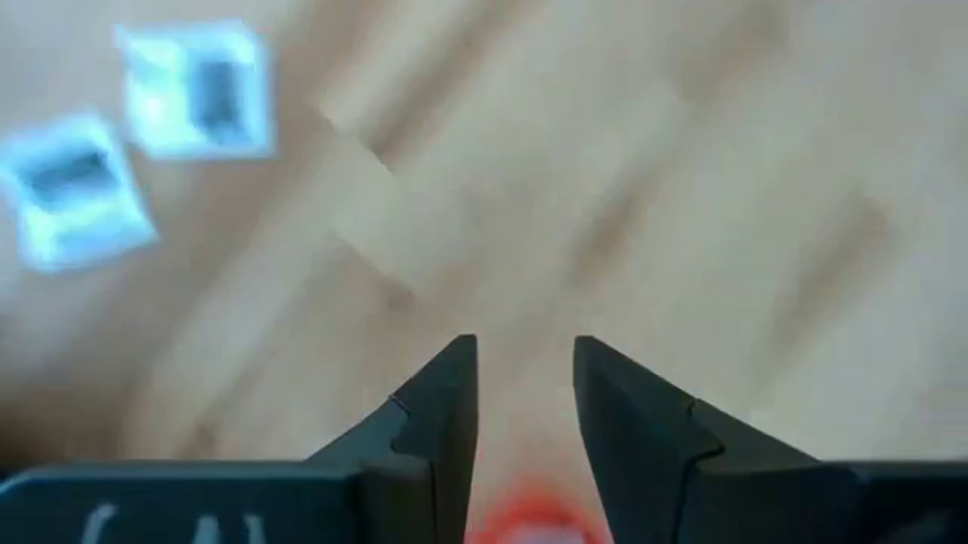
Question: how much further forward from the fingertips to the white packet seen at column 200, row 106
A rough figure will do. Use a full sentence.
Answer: In the gripper's forward direction, the gap from the tips to the white packet seen at column 200, row 106 measures 5 inches.

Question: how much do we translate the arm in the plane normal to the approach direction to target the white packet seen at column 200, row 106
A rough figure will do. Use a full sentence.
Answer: Aligning the claw with the white packet seen at column 200, row 106 in the gripper frame takes 5 inches left and 2 inches up.

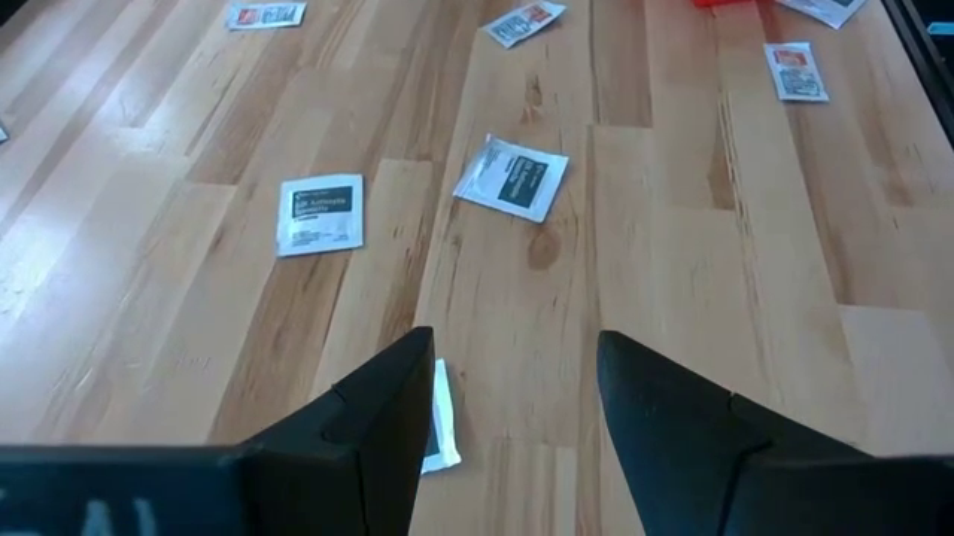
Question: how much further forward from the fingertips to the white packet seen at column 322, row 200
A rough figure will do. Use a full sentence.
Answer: In the gripper's forward direction, the gap from the tips to the white packet seen at column 322, row 200 measures 8 inches.

